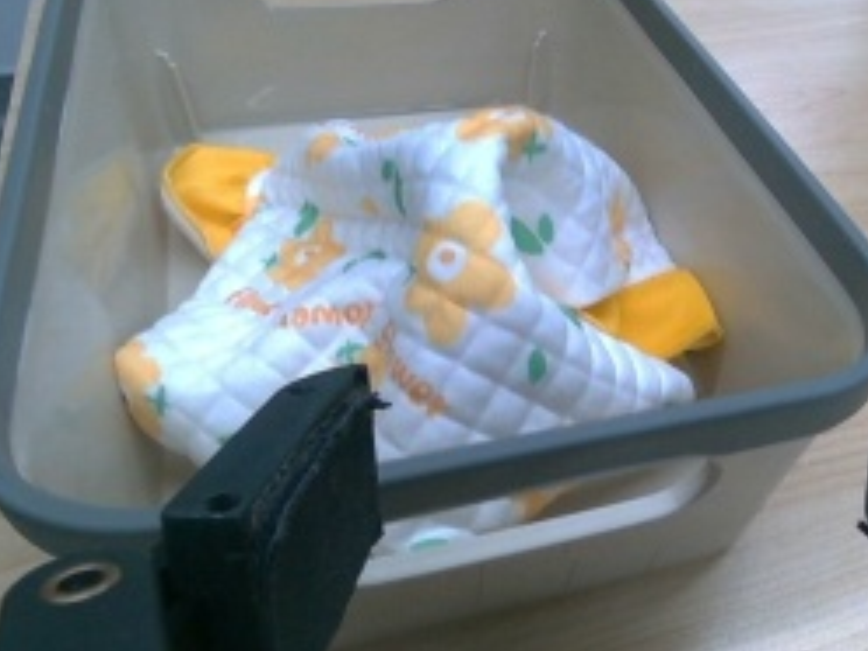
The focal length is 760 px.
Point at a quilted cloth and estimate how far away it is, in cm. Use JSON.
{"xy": [435, 239], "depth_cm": 16.9}
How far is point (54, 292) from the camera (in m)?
0.171
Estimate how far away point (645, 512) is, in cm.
17.4
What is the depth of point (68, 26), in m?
0.222
